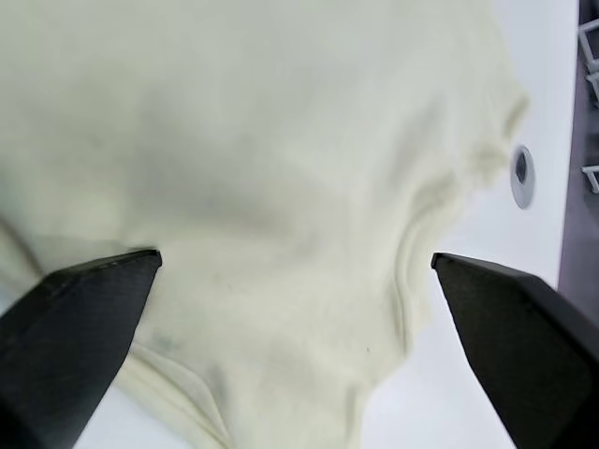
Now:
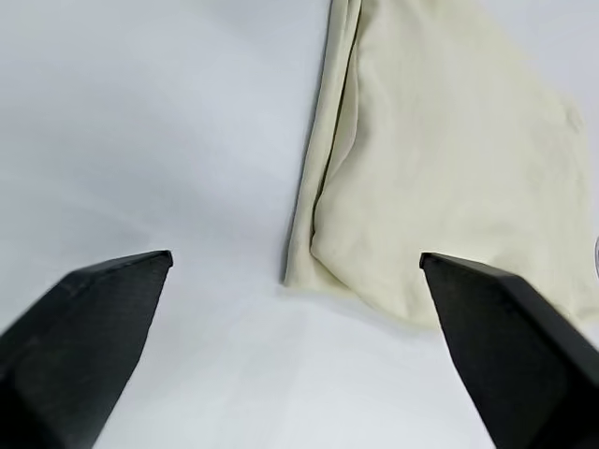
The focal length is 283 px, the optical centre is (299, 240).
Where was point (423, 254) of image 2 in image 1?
on the gripper
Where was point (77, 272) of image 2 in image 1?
on the gripper
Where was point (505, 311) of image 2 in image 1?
on the gripper
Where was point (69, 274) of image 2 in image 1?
on the gripper
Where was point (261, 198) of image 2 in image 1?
out of view
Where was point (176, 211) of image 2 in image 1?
out of view
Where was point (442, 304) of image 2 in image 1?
on the gripper
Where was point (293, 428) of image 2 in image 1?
out of view
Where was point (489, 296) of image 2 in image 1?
on the gripper
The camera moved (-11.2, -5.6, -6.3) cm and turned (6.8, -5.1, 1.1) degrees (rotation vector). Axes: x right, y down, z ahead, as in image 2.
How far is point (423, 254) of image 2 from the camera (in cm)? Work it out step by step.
Same point in image 1: it moves with the camera, so can't triangulate
Estimated depth ≈ 10.2 cm
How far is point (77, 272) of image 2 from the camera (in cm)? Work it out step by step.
Same point in image 1: it moves with the camera, so can't triangulate
Estimated depth ≈ 6.5 cm
